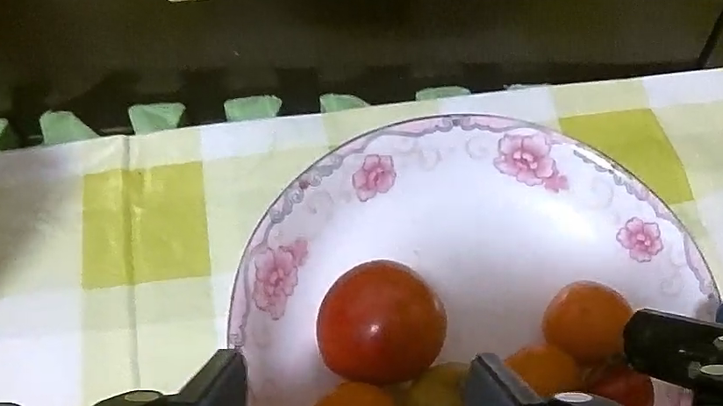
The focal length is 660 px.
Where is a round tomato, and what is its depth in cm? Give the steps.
Position in the image: (380, 329)
Edge pixels: (319, 312), (445, 333)
Size in pixels = sqrt((445 - 319)^2 + (333 - 312)^2) = 128 px
True size ≈ 4.2 cm
Distance from the camera = focal length * true size / size in pixels = 660 * 4.2 / 128 = 21.7 cm
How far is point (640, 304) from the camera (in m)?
0.25
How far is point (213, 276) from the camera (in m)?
0.26
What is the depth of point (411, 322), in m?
0.21
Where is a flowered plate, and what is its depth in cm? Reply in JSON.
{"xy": [502, 210], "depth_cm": 26.7}
